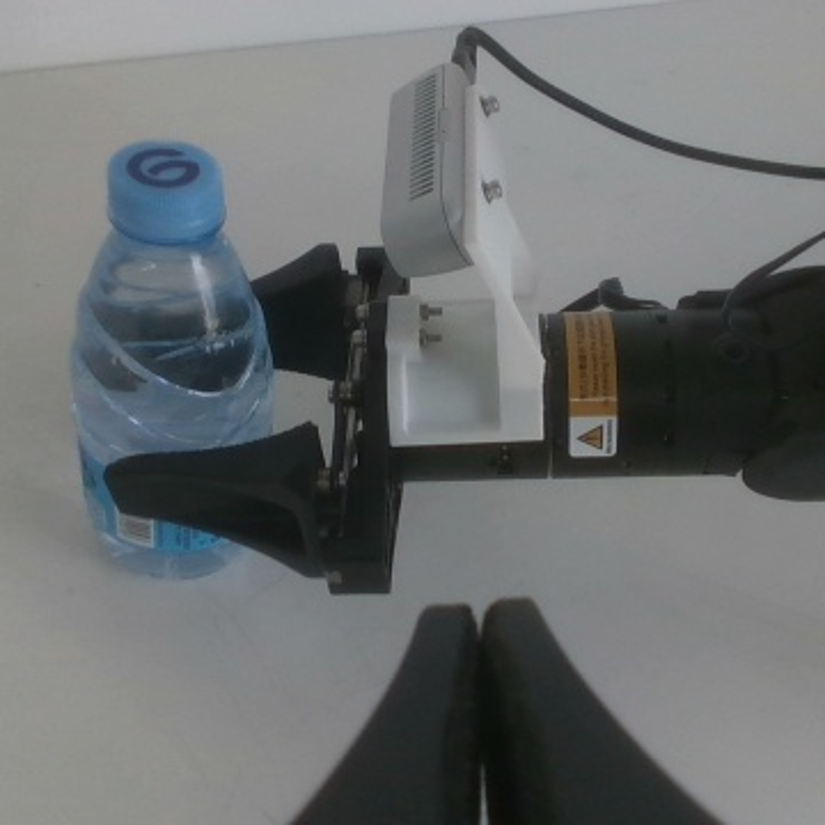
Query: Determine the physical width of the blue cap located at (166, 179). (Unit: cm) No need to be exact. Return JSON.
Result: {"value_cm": 3}
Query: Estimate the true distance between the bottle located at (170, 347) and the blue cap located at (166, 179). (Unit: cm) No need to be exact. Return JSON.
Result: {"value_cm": 5}
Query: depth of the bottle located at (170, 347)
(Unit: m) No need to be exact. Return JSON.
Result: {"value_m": 0.31}
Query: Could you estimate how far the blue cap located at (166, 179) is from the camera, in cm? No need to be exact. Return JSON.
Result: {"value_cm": 27}
